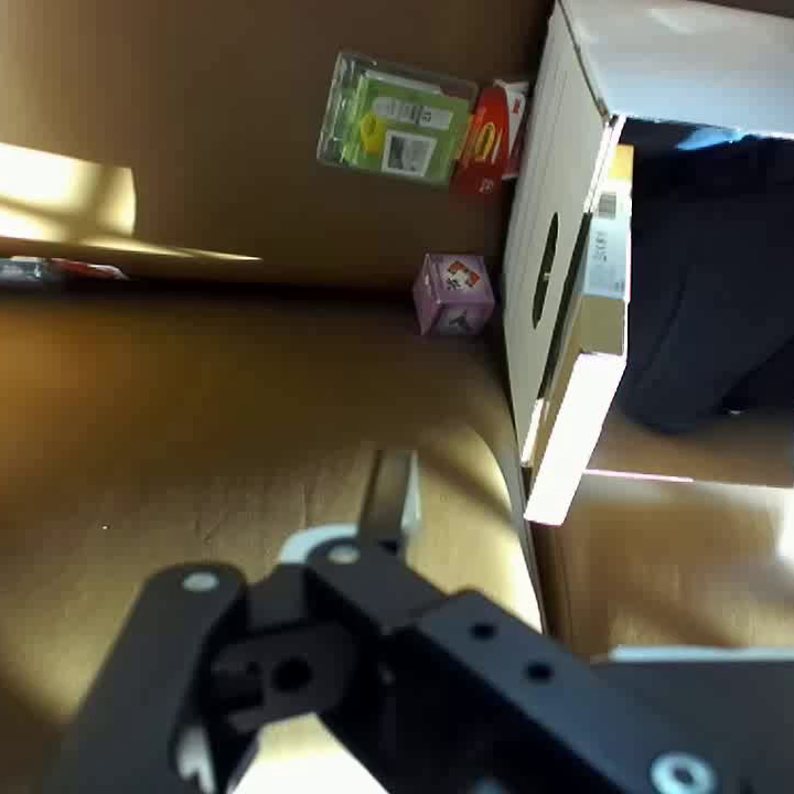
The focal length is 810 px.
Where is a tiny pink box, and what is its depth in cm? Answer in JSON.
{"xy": [454, 291], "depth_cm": 80.3}
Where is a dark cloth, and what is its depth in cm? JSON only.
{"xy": [737, 275], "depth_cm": 63.1}
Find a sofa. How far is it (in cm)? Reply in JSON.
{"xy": [164, 441], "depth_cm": 66.8}
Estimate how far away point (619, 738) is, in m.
0.072
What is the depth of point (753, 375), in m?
0.709
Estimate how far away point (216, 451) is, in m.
0.671
